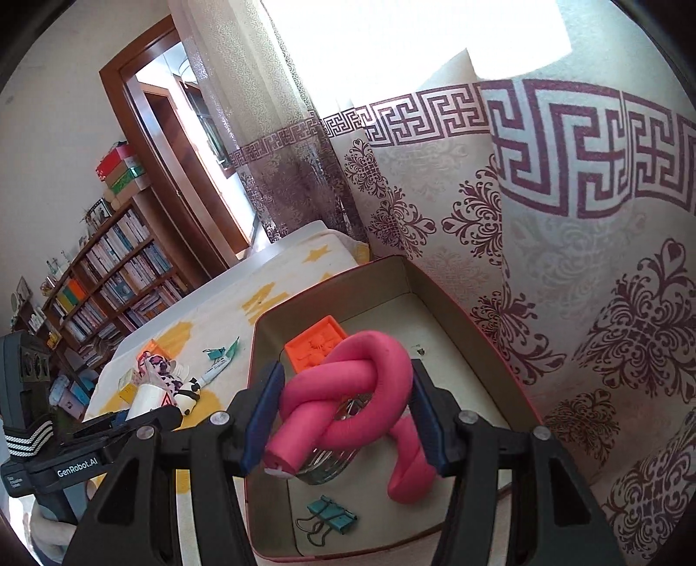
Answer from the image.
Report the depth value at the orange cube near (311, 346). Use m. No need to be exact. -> About 0.22 m.
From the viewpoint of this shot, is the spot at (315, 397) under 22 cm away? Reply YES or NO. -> YES.
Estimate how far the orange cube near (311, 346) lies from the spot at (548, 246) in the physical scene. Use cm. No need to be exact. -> About 19 cm.
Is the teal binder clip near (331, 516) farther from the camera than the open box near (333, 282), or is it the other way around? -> The open box.
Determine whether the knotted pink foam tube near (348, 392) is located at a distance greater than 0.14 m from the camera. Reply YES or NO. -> NO.
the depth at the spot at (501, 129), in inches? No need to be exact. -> About 3 in.
